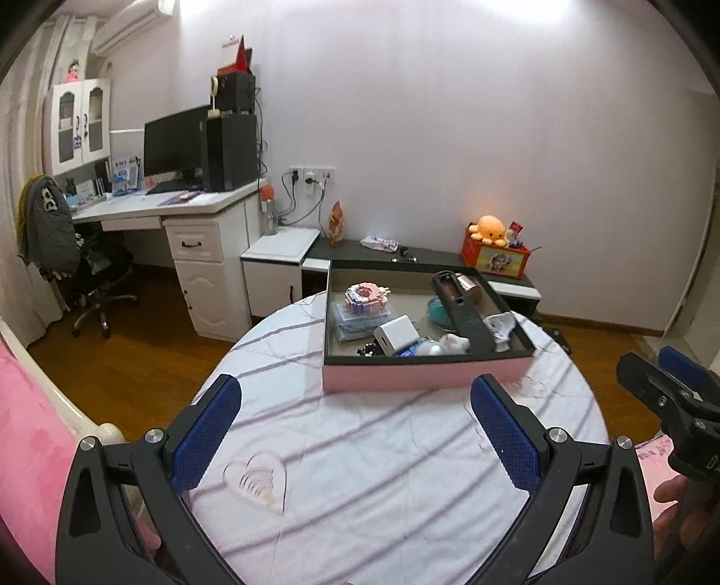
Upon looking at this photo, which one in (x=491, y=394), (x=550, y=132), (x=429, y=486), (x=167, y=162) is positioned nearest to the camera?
(x=491, y=394)

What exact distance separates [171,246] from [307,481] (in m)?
1.208

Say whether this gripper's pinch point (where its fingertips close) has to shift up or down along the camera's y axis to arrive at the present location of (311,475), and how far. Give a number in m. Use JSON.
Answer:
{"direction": "down", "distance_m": 0.138}

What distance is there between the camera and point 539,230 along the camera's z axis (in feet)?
4.387

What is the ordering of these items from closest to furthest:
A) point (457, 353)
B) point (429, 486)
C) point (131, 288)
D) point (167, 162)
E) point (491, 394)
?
point (491, 394) → point (429, 486) → point (457, 353) → point (167, 162) → point (131, 288)

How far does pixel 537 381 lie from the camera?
1.085ft

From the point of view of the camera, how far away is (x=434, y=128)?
1.154 m

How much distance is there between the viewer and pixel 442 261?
1.386 m

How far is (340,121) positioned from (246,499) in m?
1.461

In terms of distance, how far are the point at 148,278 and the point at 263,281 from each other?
4.344 ft

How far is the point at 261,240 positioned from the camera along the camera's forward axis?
1.365 metres

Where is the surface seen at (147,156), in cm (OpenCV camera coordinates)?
(-124.6, -84.6, 117.4)

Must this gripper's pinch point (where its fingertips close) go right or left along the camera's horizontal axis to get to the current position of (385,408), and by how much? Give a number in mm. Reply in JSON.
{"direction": "right", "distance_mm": 37}

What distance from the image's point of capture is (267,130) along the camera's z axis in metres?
1.241

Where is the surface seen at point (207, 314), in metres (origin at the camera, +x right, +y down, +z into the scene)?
(-0.735, 0.093, 1.263)

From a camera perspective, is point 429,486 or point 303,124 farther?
point 303,124

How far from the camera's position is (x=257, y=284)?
130.5cm

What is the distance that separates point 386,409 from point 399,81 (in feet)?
4.608

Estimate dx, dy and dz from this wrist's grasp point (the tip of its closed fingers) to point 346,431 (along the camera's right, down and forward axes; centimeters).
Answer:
(-0.7, 11.0, 14.3)

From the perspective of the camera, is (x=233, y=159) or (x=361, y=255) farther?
(x=361, y=255)

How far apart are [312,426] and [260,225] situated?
51.63 inches

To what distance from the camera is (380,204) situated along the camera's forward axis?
140.9 centimetres

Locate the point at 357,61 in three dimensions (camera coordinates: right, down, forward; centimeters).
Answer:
(2.2, -115.3, 100.2)

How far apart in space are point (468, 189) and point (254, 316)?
1.330 m

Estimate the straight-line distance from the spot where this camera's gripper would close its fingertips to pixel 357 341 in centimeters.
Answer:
26.1

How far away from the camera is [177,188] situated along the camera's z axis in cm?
120.2

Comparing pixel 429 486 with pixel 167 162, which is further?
pixel 167 162
